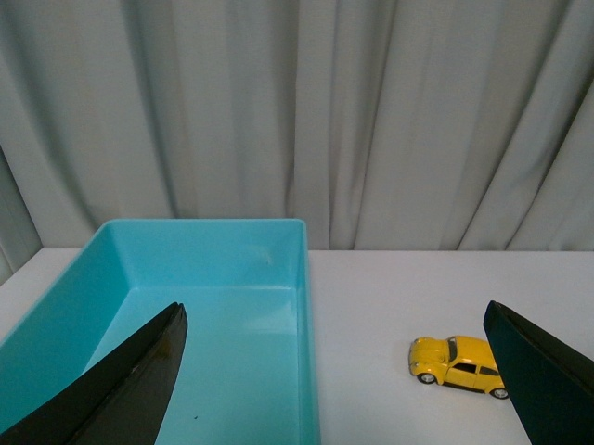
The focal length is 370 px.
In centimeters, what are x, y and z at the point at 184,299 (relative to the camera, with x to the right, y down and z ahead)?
(-14.2, 9.1, 46.7)

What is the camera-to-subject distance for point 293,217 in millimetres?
533

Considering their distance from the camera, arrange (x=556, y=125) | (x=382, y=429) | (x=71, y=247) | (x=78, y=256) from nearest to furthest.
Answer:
(x=382, y=429) < (x=78, y=256) < (x=556, y=125) < (x=71, y=247)

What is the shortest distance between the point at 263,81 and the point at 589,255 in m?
0.556

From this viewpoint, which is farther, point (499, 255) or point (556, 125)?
point (499, 255)

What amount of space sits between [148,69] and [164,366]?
0.414 metres

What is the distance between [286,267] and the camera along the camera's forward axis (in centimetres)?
47.3

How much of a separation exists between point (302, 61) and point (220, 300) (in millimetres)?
298

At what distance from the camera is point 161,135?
1.506 ft

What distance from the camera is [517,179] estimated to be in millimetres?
497

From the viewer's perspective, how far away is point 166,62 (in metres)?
0.415

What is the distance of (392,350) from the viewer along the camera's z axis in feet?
1.332

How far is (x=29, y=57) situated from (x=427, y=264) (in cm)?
56.3

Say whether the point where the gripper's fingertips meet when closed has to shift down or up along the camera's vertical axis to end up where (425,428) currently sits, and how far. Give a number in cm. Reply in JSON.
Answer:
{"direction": "down", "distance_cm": 15.9}

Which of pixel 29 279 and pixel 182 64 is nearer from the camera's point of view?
pixel 182 64

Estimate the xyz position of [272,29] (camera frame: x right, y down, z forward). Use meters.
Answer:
(-0.026, -0.215, 0.398)

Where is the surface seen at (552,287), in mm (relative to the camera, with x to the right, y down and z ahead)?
(349, 82, 500)

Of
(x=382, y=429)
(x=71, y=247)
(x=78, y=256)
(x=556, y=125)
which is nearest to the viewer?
(x=382, y=429)

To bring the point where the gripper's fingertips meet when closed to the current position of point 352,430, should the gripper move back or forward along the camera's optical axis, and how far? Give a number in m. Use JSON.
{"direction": "forward", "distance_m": 0.227}

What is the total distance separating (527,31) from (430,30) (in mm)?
117

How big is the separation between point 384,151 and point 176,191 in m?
0.283

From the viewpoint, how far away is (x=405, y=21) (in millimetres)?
384

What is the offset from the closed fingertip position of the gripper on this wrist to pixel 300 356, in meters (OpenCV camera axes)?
(-0.005, 0.108, 0.270)

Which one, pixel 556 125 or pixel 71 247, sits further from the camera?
pixel 71 247

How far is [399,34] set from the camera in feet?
1.284

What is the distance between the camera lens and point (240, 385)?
1.187ft

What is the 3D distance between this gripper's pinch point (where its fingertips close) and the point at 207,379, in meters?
0.311
